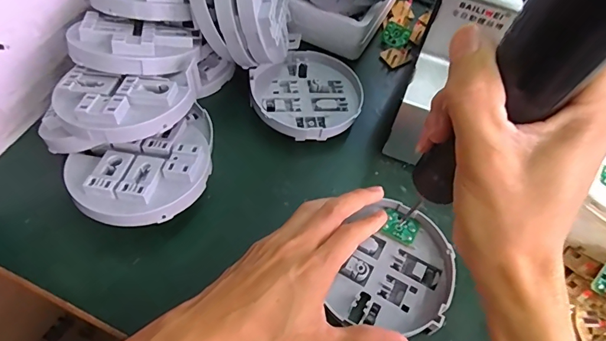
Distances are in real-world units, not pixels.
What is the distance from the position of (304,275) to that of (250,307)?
40mm

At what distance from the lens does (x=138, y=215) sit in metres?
0.286

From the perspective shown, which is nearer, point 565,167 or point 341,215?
point 565,167

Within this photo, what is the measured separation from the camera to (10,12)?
0.311 metres

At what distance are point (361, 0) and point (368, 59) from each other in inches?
3.01

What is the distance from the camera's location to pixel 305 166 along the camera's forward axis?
0.383 meters

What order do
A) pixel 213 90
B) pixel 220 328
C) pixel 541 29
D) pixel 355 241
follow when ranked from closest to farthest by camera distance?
pixel 541 29 → pixel 220 328 → pixel 355 241 → pixel 213 90

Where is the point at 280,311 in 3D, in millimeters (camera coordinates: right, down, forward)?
(-14, 89, 259)

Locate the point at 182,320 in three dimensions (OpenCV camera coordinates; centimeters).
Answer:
(-7.7, 9.6, 26.3)

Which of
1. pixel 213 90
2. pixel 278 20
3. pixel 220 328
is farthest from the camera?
pixel 213 90

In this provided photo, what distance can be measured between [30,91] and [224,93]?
166 millimetres

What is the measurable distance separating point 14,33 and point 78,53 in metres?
0.055

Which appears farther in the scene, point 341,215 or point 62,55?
point 62,55

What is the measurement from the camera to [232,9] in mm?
322

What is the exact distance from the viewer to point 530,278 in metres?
0.183

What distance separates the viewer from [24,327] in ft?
1.762

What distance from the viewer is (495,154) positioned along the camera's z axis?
0.557ft

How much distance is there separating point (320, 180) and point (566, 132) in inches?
8.86

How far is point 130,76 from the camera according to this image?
310mm

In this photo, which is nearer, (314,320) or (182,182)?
(314,320)

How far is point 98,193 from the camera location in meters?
0.286

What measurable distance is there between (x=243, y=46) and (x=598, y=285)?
33.3 centimetres

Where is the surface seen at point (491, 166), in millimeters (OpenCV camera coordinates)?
(79, -2, 171)
